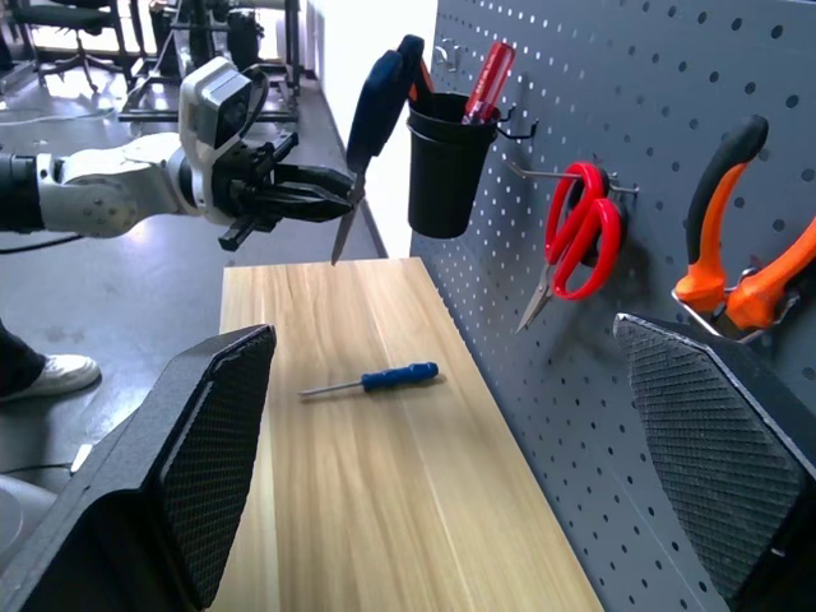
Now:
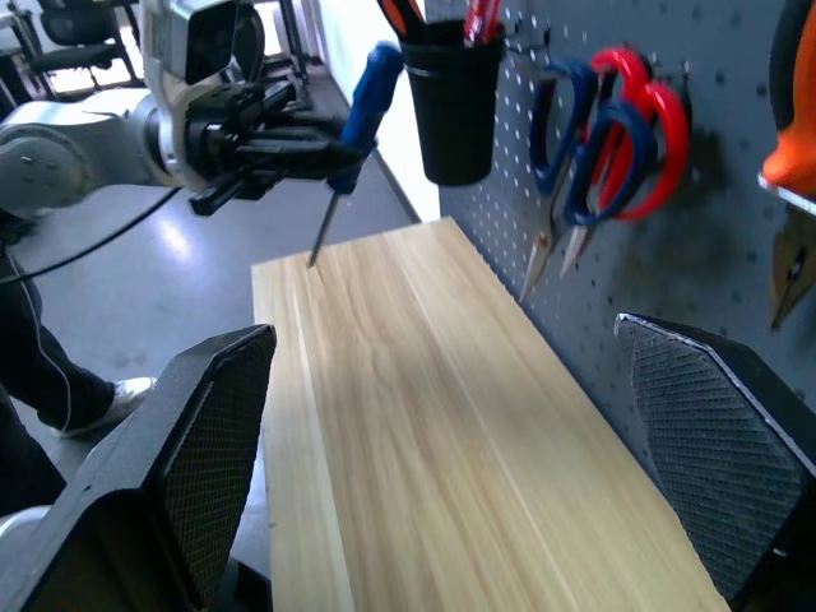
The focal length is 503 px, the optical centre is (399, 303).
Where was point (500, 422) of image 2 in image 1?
[436, 454]
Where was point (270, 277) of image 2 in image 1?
[242, 283]
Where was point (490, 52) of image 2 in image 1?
[484, 132]
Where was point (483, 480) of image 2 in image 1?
[414, 503]
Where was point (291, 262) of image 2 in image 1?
[263, 271]
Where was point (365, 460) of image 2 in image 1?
[308, 470]
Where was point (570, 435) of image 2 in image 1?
[496, 474]
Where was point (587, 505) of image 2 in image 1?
[501, 538]
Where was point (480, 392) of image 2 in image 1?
[422, 423]
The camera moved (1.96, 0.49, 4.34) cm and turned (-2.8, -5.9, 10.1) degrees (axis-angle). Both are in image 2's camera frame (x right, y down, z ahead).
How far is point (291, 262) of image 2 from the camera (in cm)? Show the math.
In image 1: (263, 271)
Lens distortion: small
Without the rotation = (263, 271) rotated by (2.8, 5.9, -10.1) degrees = (311, 267)
Disparity in x = 311 − 291 = 20 px
Pixels from centre = 311 − 399 = -88 px
Depth = (focal length × move right − pixels from centre × move ahead) / disparity = (503 × 1.96 − (-88) × 4.34) / 20 = (985.88 − (-381.92)) / 20 = 1367.8 / 20 = 68.4 cm
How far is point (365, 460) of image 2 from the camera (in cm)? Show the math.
In image 1: (308, 470)
Lens distortion: small
Without the rotation = (308, 470) rotated by (2.8, 5.9, -10.1) degrees = (389, 450)
Disparity in x = 389 − 365 = 24 px
Pixels from centre = 389 − 399 = -10 px
Depth = (focal length × move right − pixels from centre × move ahead) / disparity = (503 × 1.96 − (-10) × 4.34) / 24 = (985.88 − (-43.4)) / 24 = 1029.28 / 24 = 42.9 cm
